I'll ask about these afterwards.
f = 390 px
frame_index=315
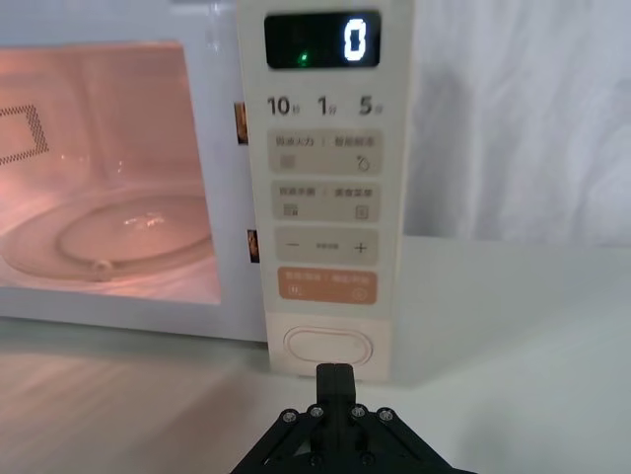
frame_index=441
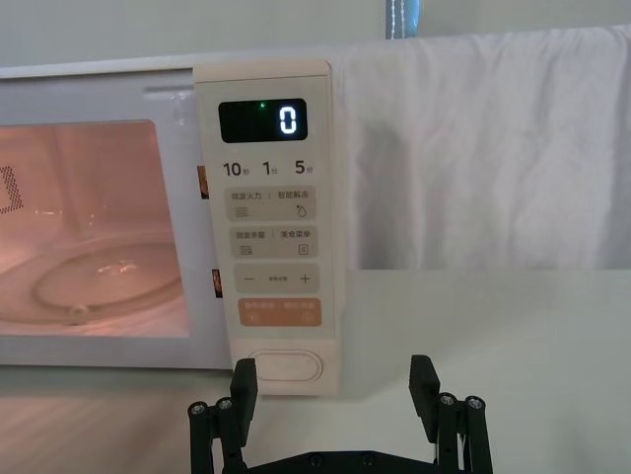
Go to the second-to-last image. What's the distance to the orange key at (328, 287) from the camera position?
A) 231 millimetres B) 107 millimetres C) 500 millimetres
A)

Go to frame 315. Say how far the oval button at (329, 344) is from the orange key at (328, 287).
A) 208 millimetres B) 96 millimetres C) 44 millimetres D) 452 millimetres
C)

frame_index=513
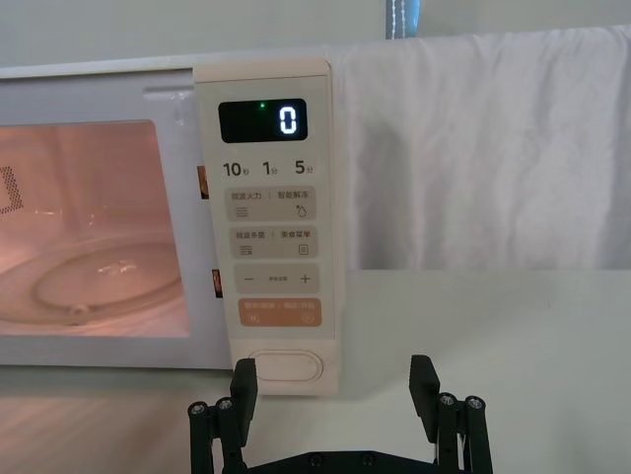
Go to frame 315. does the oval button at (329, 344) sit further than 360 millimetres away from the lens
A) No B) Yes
A)

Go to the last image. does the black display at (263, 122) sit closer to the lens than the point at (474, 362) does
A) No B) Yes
B)

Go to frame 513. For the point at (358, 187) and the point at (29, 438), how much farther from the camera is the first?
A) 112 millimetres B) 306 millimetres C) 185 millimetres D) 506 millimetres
B)

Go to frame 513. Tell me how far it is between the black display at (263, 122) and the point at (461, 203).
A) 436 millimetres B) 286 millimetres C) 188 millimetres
A)

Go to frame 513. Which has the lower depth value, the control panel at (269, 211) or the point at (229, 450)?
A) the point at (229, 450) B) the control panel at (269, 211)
A)

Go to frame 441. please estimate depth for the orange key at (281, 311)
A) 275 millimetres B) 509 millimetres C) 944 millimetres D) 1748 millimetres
A)

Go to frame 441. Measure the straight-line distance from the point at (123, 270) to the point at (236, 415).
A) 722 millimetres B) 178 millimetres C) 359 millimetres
C)

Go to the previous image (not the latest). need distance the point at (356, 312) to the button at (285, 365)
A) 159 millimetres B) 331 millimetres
A)

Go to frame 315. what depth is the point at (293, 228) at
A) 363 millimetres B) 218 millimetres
B)

